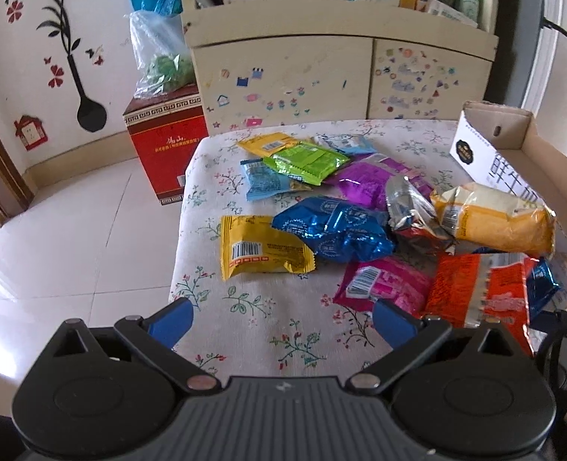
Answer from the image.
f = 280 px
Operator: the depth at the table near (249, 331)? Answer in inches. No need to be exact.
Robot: 8 inches.
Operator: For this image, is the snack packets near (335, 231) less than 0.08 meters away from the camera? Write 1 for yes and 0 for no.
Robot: 0
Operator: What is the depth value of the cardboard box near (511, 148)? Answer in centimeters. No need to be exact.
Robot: 35 centimeters.
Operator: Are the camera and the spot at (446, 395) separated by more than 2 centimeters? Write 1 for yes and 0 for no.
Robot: 1
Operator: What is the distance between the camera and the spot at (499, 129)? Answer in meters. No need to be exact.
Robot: 0.32 meters.
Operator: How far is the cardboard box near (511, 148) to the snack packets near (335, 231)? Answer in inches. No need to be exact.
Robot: 16 inches.
